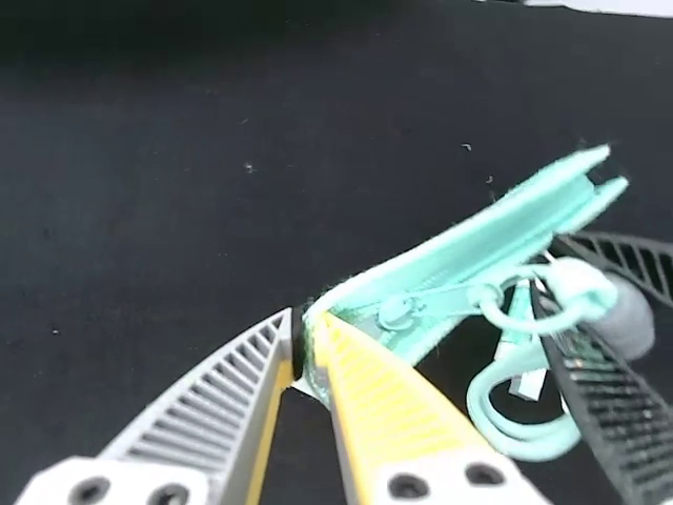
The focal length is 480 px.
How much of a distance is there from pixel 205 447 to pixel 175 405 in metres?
0.012

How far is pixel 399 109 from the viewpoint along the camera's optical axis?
427 millimetres

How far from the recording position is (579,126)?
1.487 feet

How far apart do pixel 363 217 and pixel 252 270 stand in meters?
0.099

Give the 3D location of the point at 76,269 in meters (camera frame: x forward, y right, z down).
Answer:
(0.335, -0.174, 0.016)

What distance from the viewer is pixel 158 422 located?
0.084 meters

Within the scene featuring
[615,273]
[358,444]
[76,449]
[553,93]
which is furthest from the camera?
[553,93]

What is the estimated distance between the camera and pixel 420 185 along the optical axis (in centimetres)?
40.5

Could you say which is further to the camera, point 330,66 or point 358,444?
point 330,66

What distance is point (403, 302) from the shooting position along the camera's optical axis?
0.439 ft

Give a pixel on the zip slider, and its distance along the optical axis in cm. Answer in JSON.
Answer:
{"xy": [395, 311], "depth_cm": 13.6}

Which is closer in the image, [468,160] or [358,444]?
[358,444]

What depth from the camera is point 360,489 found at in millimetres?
74

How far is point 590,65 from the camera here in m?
0.482

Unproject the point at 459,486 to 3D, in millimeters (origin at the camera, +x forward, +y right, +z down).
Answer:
(70, 20, 35)

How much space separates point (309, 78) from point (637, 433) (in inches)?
14.68

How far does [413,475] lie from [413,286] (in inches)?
2.78

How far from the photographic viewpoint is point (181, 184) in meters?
0.369
